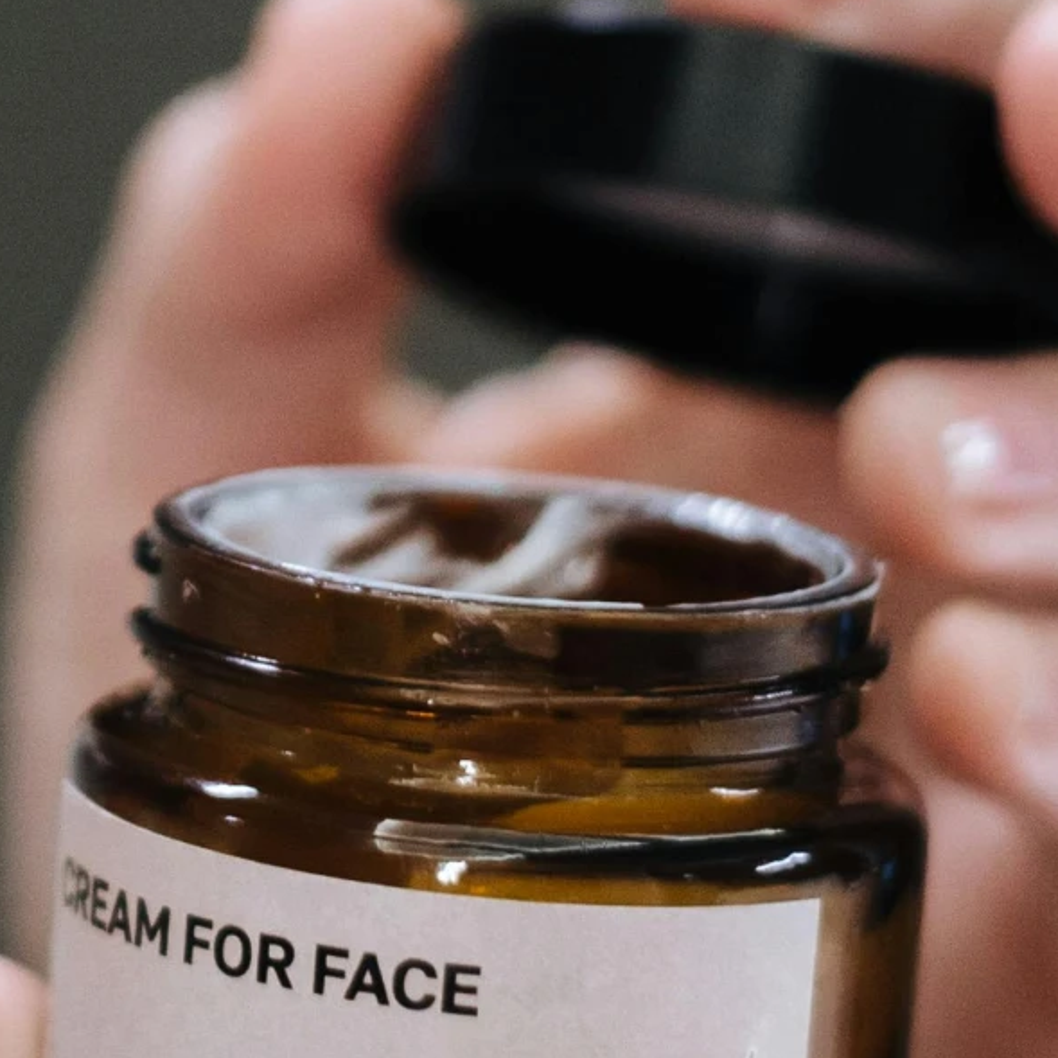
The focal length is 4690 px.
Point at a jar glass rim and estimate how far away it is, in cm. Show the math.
Location: (503, 624)
Edge pixels: (141, 564), (868, 615)
Size in the image = √((868 − 141)² + (615 − 564)²) = 729 px
True size ≈ 4.8 cm
Distance = focal length × true size ÷ size in the image = 4690 × 4.8 ÷ 729 = 30.9 cm
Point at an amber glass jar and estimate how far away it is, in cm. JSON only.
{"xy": [453, 952], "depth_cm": 29.5}
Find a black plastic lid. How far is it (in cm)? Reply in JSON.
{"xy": [737, 205], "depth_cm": 40.9}
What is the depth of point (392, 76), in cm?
45.6
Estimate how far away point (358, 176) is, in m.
0.466
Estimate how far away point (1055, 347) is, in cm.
42.5
